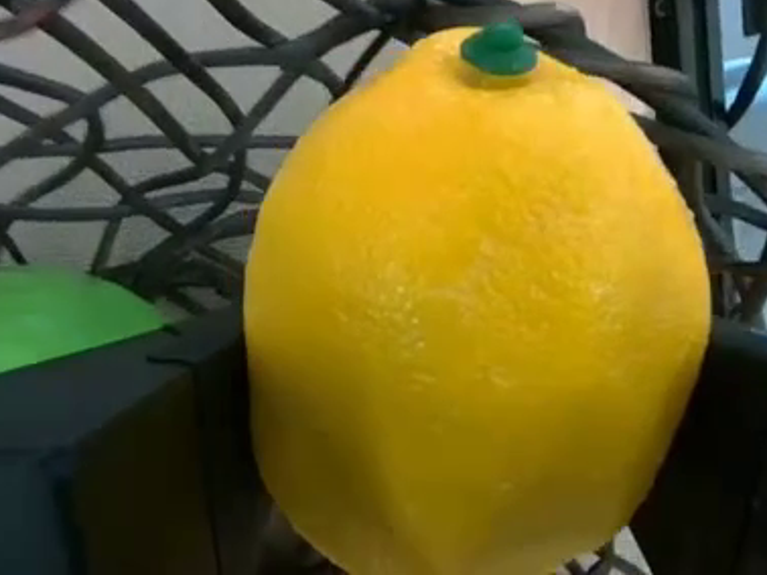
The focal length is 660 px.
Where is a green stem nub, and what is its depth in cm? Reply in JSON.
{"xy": [498, 49], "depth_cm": 6.8}
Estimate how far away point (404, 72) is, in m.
0.072
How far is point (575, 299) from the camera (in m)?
0.066
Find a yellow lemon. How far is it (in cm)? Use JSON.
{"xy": [475, 287], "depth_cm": 6.6}
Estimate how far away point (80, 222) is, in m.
0.184
